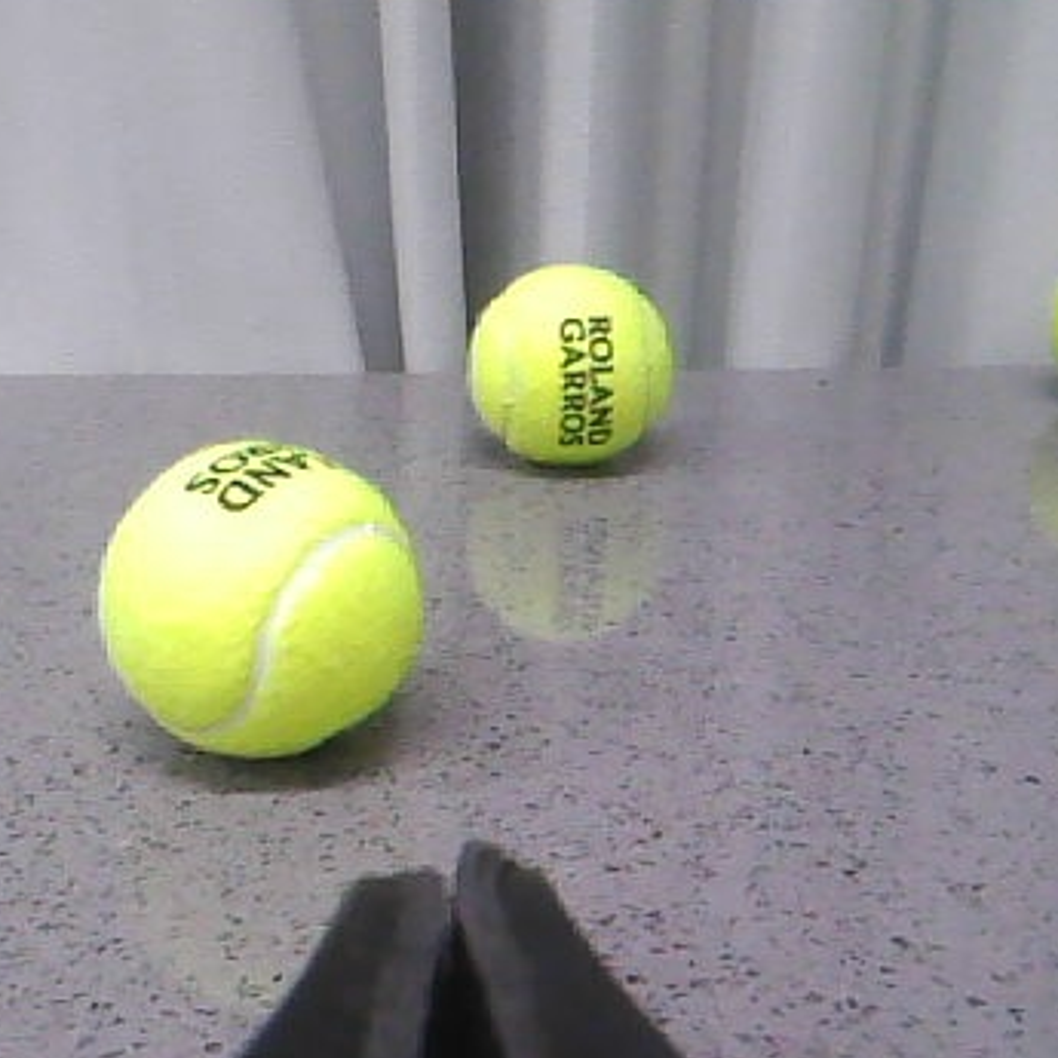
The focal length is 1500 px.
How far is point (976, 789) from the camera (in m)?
0.316
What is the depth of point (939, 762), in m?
0.328
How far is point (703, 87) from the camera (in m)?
0.632
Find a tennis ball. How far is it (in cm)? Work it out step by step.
Pixel: (265, 599)
Edges: (99, 599), (424, 599)
Size in the image = 424 - 99 = 325 px
True size ~ 6.9 cm
Distance = focal length * true size / size in the image = 1500 * 6.9 / 325 = 31.8 cm
